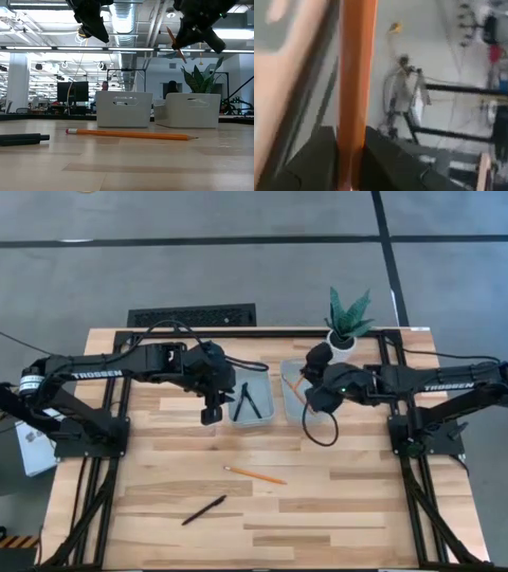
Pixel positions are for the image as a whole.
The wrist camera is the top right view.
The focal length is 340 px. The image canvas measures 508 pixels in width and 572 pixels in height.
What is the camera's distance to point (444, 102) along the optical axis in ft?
14.63

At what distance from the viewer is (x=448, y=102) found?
14.911ft

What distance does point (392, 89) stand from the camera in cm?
334.4

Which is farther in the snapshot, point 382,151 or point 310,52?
point 310,52

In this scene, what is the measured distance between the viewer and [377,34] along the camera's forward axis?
291.1cm

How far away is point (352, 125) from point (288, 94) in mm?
366

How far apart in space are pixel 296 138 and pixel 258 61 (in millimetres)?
116

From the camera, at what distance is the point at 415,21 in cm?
374.9

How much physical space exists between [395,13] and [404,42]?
0.37 m

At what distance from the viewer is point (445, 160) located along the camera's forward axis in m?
3.10

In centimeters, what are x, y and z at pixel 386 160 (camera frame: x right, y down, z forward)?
(0.1, 1.5, 8.3)

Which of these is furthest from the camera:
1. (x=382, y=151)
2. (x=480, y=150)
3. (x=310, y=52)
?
(x=480, y=150)

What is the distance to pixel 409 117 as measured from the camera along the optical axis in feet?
11.39

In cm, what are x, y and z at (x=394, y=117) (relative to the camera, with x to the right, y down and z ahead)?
(11.7, 21.2, 344.4)

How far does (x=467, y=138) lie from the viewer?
11.226 ft

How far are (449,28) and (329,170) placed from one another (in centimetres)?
519.3

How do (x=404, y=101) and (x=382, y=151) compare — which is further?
(x=404, y=101)
